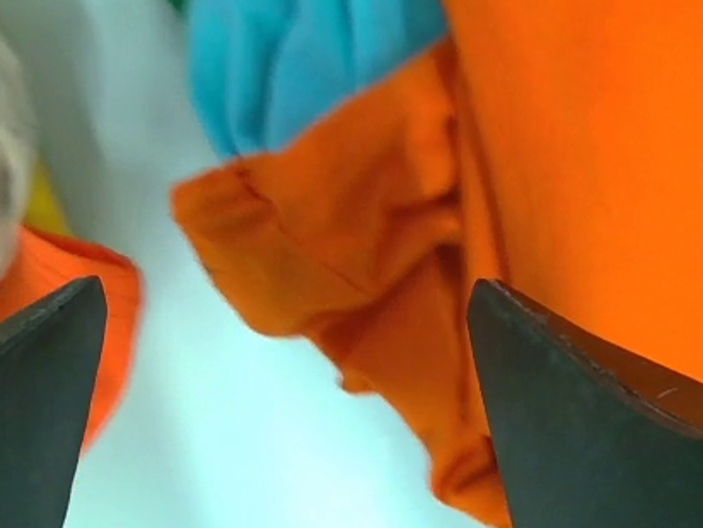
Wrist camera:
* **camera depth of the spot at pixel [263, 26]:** 225 mm
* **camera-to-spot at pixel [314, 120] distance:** 218 mm
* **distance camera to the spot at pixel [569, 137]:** 218 mm
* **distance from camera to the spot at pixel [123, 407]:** 316 mm
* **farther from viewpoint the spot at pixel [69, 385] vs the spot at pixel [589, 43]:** the spot at pixel [589, 43]
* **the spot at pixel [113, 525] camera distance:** 316 mm
